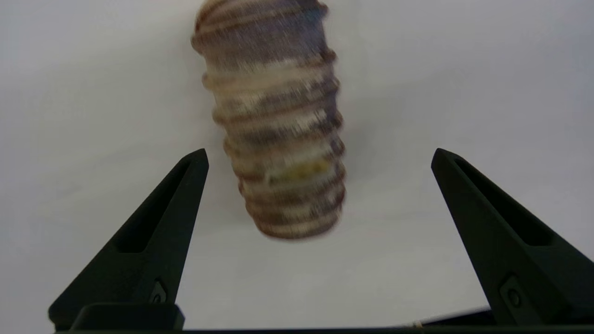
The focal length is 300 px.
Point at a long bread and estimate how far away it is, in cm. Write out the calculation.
Location: (278, 125)
Opposite edges: (219, 125), (337, 105)
Span in pixels = √((337 - 219)² + (125 - 105)²) = 120 px
Real span ≈ 6.2 cm
Distance = focal length × real span / span in pixels = 300 × 6.2 / 120 = 15.5 cm
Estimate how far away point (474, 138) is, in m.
0.206
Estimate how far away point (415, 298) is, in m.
0.286
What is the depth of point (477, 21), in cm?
17.0
